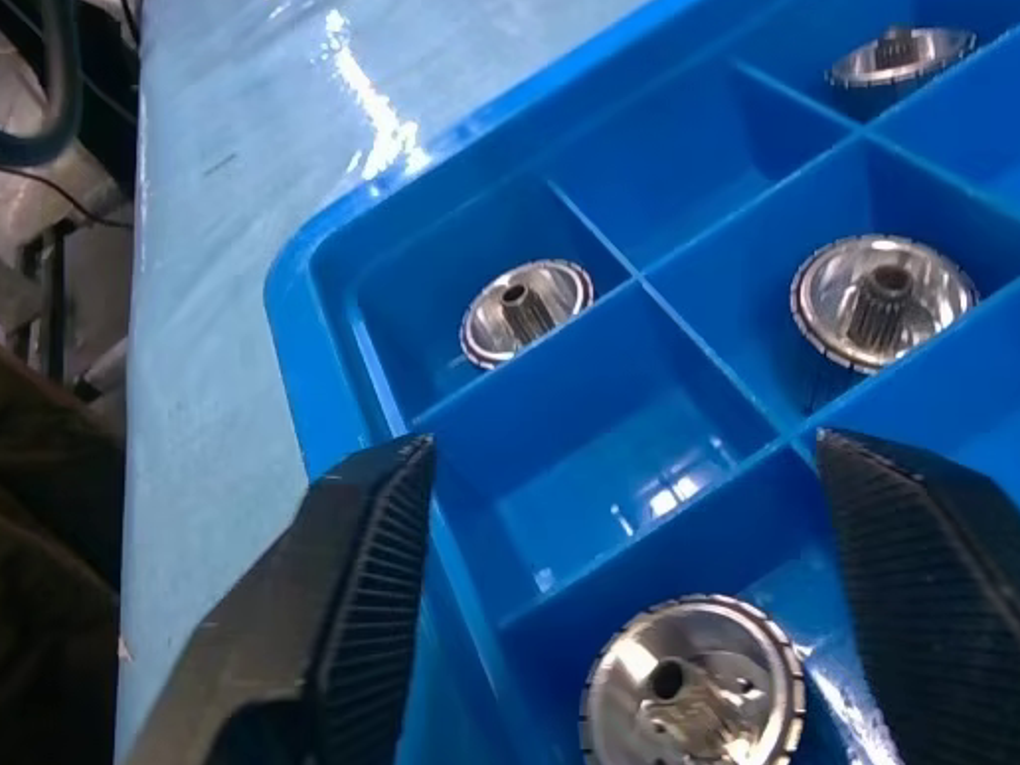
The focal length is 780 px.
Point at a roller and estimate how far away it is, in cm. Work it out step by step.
Location: (690, 706)
Edge pixels: (582, 711), (805, 711)
Span in pixels = 805 − 582 = 223 px
Physical span ≈ 3.3 cm
Depth = focal length × physical span ÷ span in pixels = 780 × 3.3 ÷ 223 = 11.5 cm
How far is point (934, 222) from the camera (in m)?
0.159
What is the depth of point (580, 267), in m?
0.186
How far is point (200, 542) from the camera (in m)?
0.211
